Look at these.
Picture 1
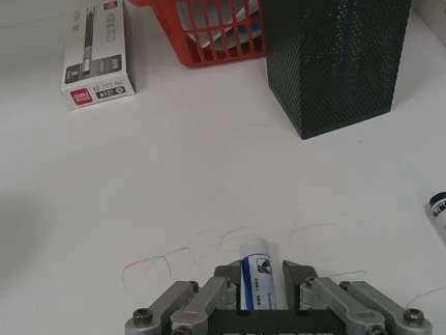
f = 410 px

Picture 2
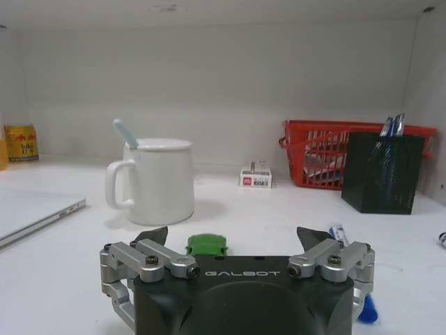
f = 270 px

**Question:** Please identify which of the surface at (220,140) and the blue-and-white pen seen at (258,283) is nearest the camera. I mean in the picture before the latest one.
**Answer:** the blue-and-white pen seen at (258,283)

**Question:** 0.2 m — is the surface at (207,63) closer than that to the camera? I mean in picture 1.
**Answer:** no

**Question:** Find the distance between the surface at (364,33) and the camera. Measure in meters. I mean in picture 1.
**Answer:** 0.239 m

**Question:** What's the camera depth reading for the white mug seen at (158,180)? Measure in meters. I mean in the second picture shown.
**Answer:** 0.316 m

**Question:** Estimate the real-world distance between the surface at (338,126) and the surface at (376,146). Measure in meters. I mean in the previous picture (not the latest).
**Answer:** 0.031 m

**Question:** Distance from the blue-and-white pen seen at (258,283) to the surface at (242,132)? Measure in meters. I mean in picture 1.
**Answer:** 0.130 m

